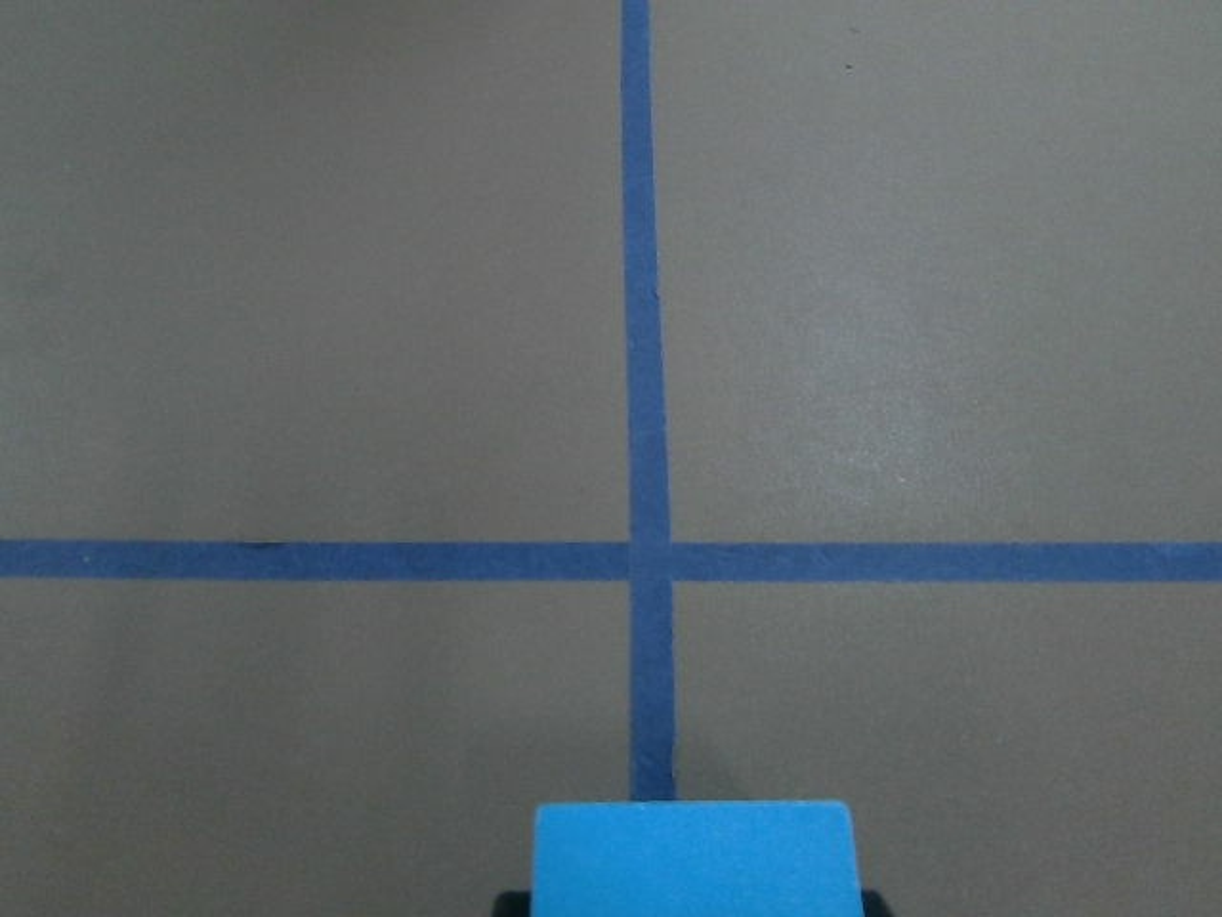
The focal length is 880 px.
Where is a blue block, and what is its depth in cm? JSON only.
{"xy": [608, 858], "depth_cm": 14.2}
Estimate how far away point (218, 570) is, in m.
0.21
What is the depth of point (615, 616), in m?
0.21
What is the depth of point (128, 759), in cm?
19.1
